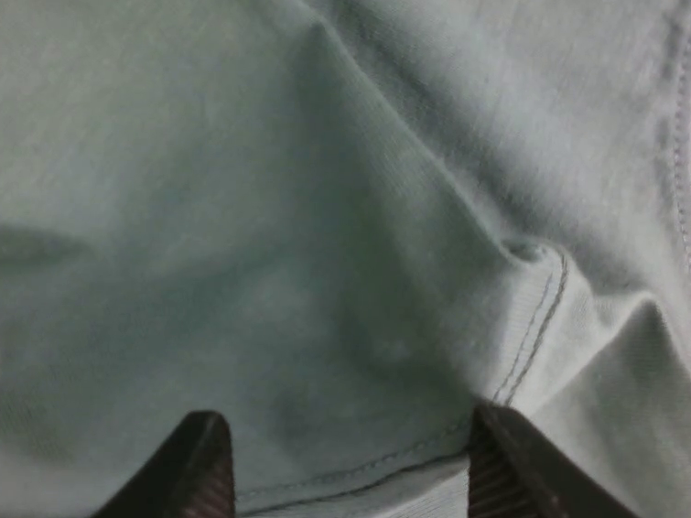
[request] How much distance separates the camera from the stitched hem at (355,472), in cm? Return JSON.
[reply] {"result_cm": 14.8}
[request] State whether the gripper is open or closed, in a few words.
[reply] open
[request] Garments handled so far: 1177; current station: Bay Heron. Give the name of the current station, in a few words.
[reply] Bay Heron
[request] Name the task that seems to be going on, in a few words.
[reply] handling a piece of clothing or cloth
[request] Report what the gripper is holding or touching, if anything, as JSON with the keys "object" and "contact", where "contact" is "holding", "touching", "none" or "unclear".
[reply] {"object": "grey-green fabric", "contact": "unclear"}
